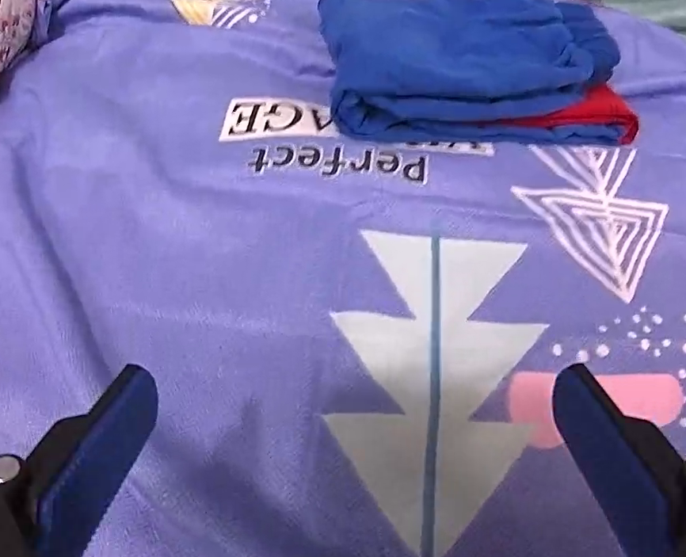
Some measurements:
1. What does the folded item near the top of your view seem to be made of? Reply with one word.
Fabric
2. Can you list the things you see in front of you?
Patterned sheet, folded blue and red cloth, gripper fingers
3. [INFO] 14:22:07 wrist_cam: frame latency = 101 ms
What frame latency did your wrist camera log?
The logged frame latency was 101 ms.
4. depth from camera for the point at [586, 110]
About 26.6 centimetres.
5. Distance of the printed lilac-blue bed sheet at [162, 280] from the lens?
About 21.1 centimetres.
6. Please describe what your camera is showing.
Your two gripper fingers are over a purple-blue printed sheet, with a folded blue and red piece of cloth lying on it near the top of the view.
